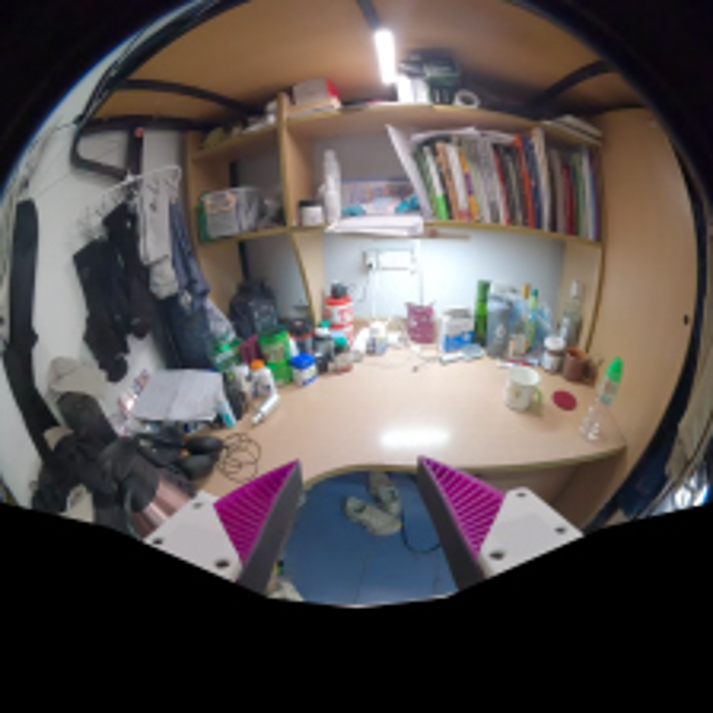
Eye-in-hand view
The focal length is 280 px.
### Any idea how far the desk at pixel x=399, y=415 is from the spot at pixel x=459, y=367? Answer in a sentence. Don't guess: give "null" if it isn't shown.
The estimated distance from the spot at pixel x=459, y=367 to the desk at pixel x=399, y=415 is 31 centimetres.

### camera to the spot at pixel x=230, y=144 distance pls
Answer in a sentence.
The depth at the spot at pixel x=230, y=144 is 62 centimetres.

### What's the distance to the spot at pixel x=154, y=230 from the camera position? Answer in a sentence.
The spot at pixel x=154, y=230 appears at a camera distance of 51 centimetres.

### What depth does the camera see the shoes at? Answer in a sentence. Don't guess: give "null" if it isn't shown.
The distance from the camera to the shoes comes out to 114 centimetres.

